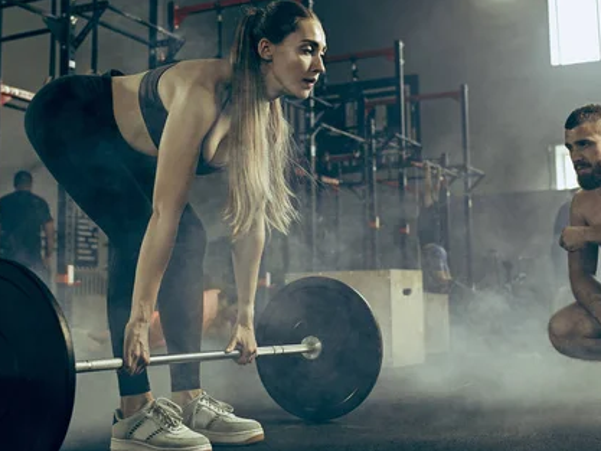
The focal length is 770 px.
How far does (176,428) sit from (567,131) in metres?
1.35

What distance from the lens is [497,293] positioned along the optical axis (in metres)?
6.40

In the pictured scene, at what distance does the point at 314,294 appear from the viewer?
6.76 ft

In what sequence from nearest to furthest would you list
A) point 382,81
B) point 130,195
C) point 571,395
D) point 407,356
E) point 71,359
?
1. point 71,359
2. point 130,195
3. point 571,395
4. point 407,356
5. point 382,81

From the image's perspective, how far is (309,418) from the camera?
6.51 feet

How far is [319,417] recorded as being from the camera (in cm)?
198

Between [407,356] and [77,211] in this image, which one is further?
[77,211]

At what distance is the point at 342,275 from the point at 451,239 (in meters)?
4.29

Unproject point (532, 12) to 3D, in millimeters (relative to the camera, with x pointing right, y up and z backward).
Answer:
(2682, 2467, -8826)

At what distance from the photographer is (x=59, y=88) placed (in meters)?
1.63

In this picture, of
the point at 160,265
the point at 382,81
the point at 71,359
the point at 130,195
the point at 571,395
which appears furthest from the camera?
the point at 382,81

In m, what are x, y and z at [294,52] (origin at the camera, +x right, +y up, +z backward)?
(-0.01, 0.34, -1.55)

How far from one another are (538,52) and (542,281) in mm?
3154

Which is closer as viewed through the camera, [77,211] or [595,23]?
[77,211]

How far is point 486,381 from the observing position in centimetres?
318

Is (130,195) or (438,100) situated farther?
(438,100)

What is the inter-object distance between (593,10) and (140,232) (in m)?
8.40

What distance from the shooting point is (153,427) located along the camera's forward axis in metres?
1.51

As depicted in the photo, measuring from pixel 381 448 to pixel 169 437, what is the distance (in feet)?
1.40

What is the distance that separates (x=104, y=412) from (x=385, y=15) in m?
8.04

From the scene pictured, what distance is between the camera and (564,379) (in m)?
3.17

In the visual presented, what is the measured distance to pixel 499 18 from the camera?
29.6 ft

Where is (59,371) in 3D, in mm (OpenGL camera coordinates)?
(-359, -218, -1177)
